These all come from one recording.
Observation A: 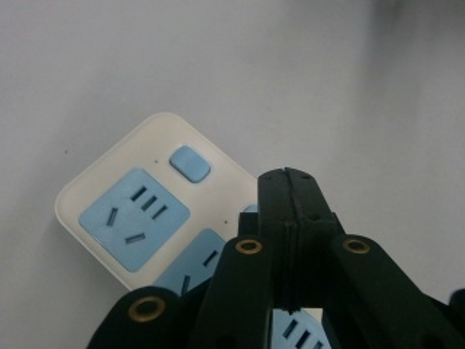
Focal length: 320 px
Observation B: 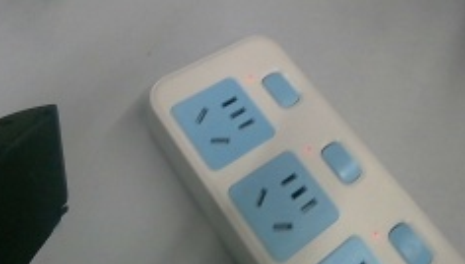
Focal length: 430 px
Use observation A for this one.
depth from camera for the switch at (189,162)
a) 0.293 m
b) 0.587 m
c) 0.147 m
c
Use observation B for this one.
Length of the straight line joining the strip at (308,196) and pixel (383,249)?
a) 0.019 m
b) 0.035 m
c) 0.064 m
b
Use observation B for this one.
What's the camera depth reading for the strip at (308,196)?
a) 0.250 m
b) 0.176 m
b
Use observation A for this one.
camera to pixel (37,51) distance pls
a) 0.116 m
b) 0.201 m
b
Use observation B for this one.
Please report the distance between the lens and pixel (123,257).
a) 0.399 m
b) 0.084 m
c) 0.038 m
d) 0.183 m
d
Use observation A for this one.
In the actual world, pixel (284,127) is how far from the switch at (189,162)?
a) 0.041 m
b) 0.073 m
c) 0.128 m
b
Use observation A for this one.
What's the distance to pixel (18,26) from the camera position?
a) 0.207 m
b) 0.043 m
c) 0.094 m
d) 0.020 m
a
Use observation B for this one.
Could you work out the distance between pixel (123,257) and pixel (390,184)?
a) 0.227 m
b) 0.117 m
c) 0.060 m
b
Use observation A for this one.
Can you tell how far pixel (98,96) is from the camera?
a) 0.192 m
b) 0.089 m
a
